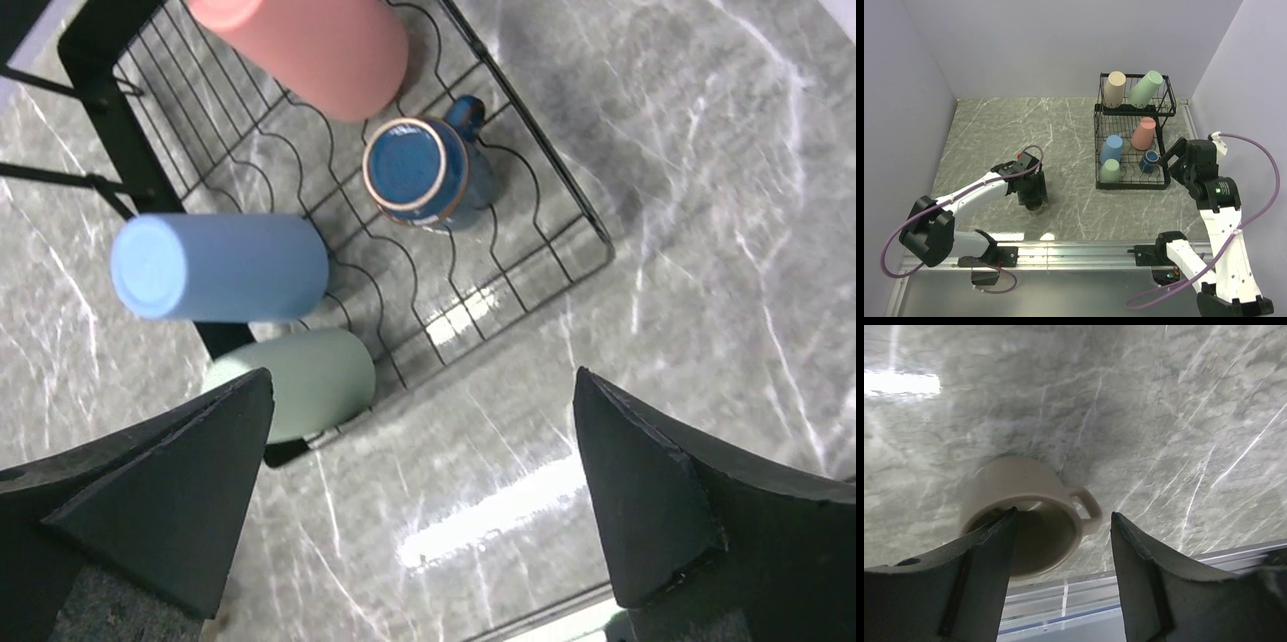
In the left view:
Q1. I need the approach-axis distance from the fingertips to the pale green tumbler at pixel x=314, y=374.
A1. 10.8 cm

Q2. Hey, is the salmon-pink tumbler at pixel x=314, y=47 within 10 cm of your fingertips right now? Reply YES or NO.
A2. NO

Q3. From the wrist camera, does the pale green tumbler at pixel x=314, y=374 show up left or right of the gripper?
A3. Left

